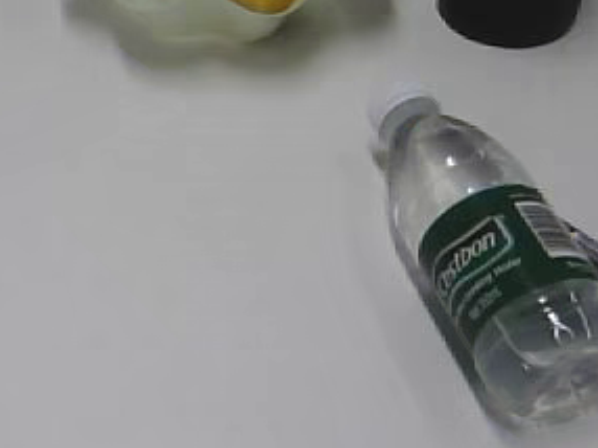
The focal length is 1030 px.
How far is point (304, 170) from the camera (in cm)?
51.2
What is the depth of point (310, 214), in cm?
49.2
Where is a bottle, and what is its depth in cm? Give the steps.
Pixel: (546, 327)
Opposite edges: (432, 282), (551, 211)
Span in the image = √((551 - 432)² + (282 - 211)²) = 139 px
Physical span ≈ 5.4 cm
Distance = focal length × physical span / span in the image = 1030 × 5.4 / 139 = 40.0 cm
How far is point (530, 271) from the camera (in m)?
0.391
